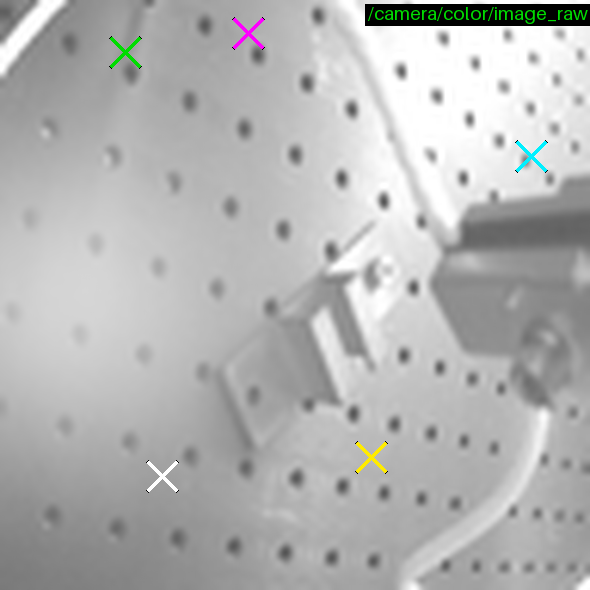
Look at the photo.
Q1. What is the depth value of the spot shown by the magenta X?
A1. about 10.0 in

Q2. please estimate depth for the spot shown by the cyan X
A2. about 13.8 in

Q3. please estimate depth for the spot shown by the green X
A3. about 8.9 in

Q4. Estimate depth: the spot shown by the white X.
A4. about 9.3 in

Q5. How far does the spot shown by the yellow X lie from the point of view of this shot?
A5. about 11.4 in

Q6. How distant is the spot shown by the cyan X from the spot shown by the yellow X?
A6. about 6.5 in

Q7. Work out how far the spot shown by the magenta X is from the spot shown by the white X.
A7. about 5.3 in

